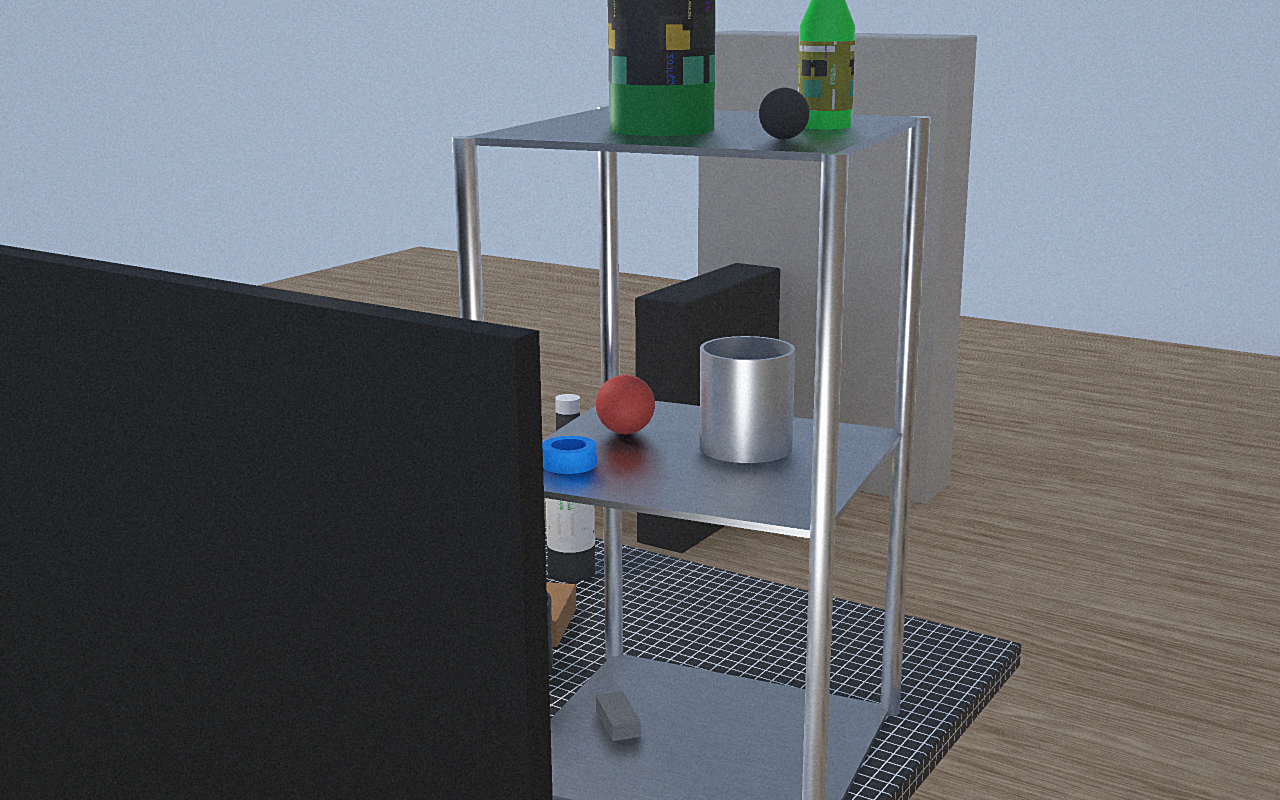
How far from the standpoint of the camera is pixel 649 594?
5.652ft

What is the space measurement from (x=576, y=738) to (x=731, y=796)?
0.587ft

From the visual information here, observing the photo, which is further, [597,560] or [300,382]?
[597,560]

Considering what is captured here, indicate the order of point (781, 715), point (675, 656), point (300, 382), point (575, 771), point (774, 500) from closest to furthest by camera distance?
point (300, 382) → point (774, 500) → point (575, 771) → point (781, 715) → point (675, 656)

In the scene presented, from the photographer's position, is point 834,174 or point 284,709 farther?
point 834,174

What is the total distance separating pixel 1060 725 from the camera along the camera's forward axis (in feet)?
9.15

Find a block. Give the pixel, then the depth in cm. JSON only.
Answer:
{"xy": [618, 716], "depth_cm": 139.6}

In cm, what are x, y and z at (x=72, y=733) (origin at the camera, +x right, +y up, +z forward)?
(-40.8, -24.0, 101.6)

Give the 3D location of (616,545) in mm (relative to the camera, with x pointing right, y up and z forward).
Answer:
(-25, -156, 1517)

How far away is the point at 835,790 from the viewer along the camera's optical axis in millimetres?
1298

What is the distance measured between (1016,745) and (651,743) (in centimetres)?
155.3

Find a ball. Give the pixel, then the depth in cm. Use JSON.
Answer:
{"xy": [784, 113], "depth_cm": 109.0}

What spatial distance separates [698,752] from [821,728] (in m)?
0.24

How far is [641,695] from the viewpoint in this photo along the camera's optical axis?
57.90 inches

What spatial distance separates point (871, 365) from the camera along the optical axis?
12.848ft

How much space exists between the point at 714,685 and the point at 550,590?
0.852 feet

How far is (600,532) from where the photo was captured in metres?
3.76

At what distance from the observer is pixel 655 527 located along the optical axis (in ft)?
11.95

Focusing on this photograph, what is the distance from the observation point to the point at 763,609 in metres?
1.68
